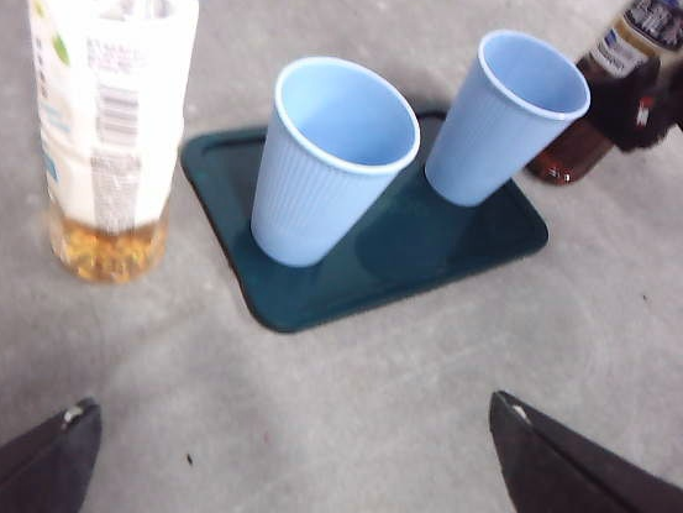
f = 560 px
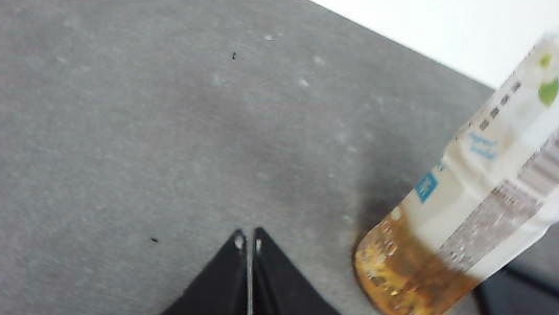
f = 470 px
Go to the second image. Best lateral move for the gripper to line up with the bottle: right.
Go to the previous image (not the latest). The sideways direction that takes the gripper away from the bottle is right.
